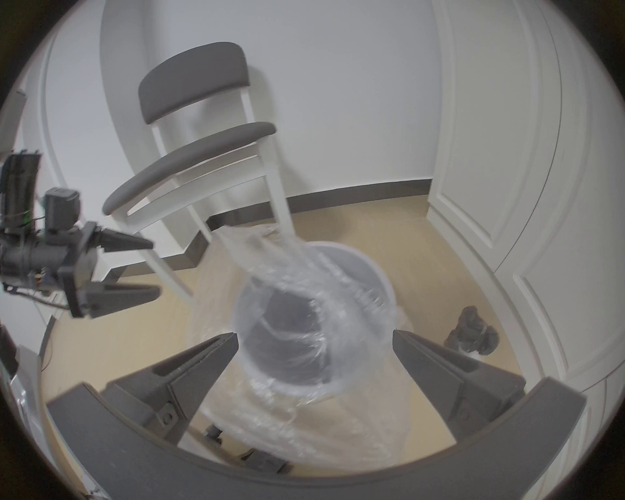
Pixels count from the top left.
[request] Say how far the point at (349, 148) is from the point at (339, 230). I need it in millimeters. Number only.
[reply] 363
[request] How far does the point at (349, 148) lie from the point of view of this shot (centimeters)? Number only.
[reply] 65.9
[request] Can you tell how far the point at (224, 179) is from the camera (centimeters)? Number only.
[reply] 27.5
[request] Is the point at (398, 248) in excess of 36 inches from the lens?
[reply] no
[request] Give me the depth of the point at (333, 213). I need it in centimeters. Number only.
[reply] 80.0
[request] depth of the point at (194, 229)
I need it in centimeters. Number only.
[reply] 70.1
